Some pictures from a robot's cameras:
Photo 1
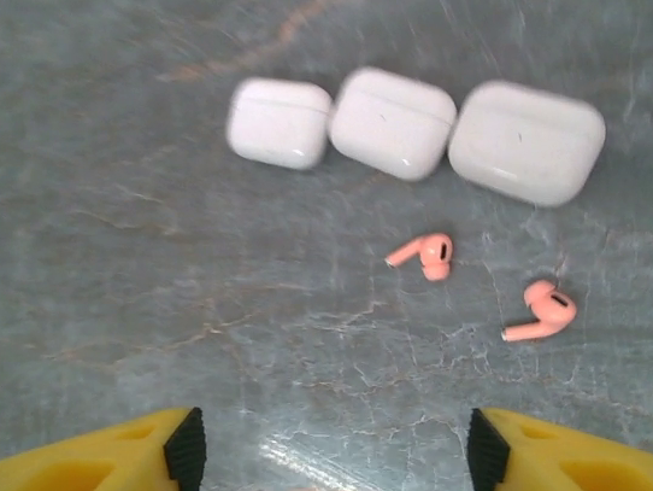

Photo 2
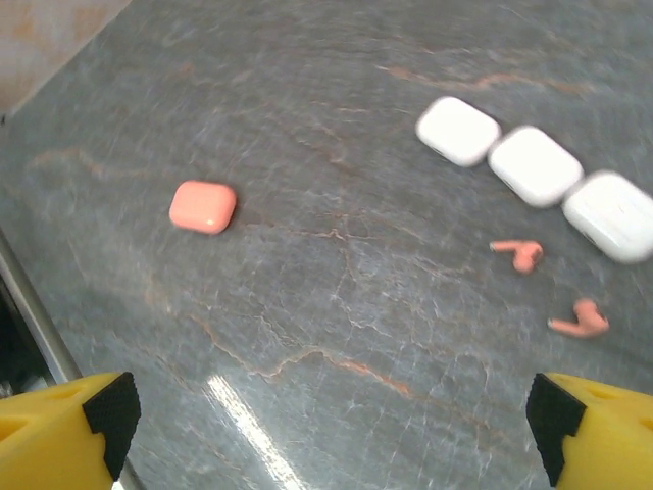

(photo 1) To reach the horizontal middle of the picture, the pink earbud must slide left.
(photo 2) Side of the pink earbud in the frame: right.
